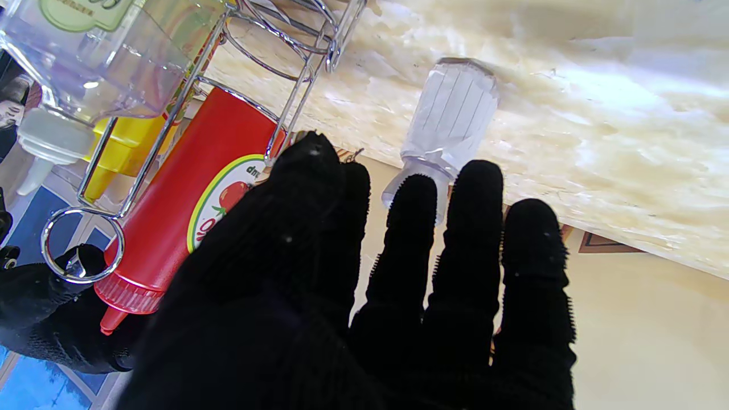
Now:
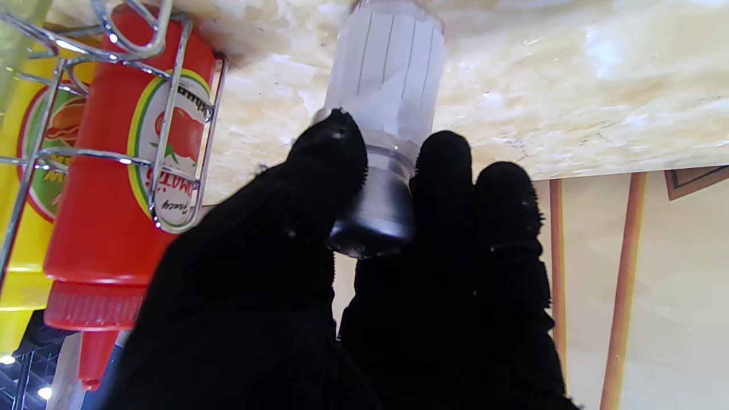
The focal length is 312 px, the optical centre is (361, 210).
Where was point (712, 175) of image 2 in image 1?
[612, 246]
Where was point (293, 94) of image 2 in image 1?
[365, 76]
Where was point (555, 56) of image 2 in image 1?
[556, 143]
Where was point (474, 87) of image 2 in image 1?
[497, 134]
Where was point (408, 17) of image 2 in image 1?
[486, 91]
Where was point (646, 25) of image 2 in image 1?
[615, 154]
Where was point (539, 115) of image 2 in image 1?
[527, 167]
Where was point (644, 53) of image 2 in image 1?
[607, 166]
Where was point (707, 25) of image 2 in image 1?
[646, 169]
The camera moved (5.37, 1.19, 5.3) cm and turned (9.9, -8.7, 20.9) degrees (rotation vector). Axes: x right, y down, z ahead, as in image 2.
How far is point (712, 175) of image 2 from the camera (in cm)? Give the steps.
Same point in image 1: (612, 246)
Lens distortion: too large to triangulate
Depth ~ 26.7 cm
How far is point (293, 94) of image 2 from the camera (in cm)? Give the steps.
Same point in image 1: (365, 76)
Lens distortion: small
Without the rotation = (365, 76) rotated by (-9.9, 8.7, -20.9) degrees = (374, 133)
Shift in x = 374 - 293 = 81 px
Pixels from centre = 374 - 361 = 13 px
Depth = (focal length * move right - pixels from centre * move ahead) / shift = (312 * 5.37 - 13 * 5.3) / 81 = (1675.44 - 68.9) / 81 = 1606.54 / 81 = 19.8 cm
